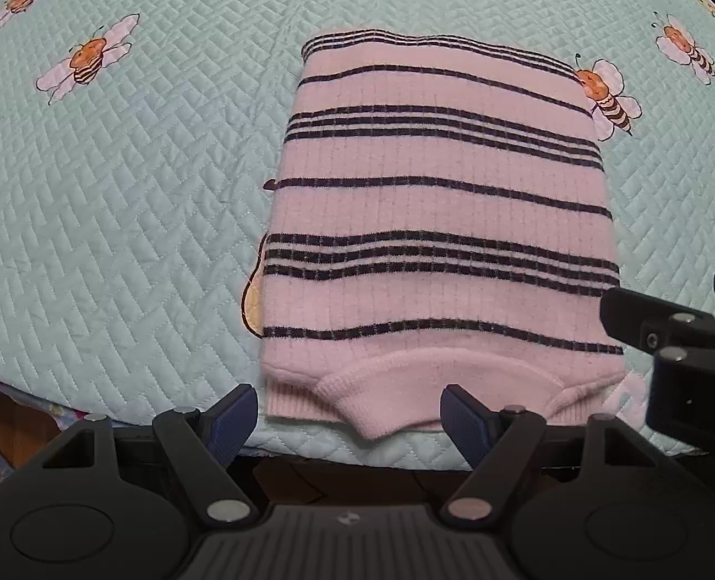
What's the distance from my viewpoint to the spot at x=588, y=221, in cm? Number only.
23.6
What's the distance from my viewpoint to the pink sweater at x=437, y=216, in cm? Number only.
23.5
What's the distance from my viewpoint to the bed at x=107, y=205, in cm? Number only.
27.9
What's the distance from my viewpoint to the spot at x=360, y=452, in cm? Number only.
23.6
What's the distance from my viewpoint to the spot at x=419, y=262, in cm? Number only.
23.1
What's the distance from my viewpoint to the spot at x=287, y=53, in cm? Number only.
33.0
